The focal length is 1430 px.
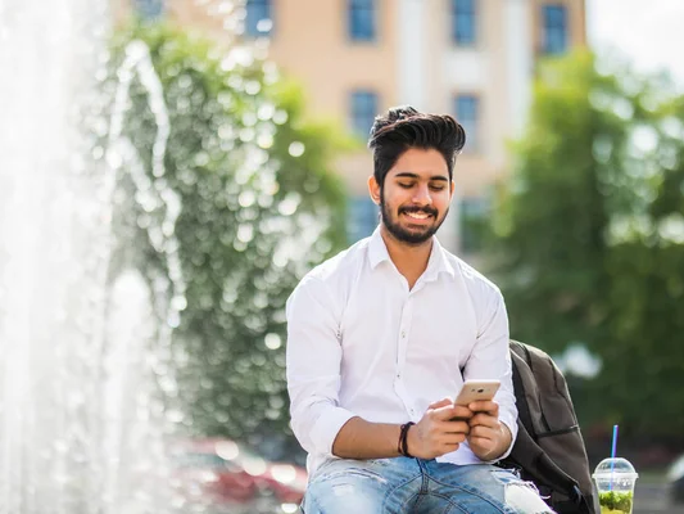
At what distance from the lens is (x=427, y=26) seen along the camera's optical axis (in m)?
32.5

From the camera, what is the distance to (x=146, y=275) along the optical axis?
17.7 metres

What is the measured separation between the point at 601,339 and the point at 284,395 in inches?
417

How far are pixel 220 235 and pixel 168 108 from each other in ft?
6.70

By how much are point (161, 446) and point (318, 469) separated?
30.0 feet

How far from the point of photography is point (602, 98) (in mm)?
26987

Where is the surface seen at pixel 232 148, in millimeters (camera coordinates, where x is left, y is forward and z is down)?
(1459, 19187, -1450)

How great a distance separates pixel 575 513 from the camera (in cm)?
406

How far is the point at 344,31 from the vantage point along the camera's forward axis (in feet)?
105

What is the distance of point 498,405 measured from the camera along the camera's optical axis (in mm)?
3524

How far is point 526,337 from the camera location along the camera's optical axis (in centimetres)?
2649

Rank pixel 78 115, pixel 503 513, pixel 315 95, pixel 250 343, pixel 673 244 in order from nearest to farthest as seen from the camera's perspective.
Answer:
pixel 503 513, pixel 78 115, pixel 250 343, pixel 673 244, pixel 315 95

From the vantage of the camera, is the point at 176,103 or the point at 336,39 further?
the point at 336,39

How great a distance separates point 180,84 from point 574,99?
9774 millimetres

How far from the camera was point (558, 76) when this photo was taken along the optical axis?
27.8 m

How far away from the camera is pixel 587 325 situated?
26.9 m

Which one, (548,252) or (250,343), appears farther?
(548,252)

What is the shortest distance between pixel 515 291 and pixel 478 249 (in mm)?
2792

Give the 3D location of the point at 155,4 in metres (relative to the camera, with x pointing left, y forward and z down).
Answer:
(3.43, 26.45, -4.65)

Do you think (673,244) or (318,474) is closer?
(318,474)

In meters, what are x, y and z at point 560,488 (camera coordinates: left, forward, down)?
(-0.61, 4.03, 0.65)

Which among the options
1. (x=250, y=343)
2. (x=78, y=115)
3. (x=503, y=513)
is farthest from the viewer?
(x=250, y=343)

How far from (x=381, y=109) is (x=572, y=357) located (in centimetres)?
864
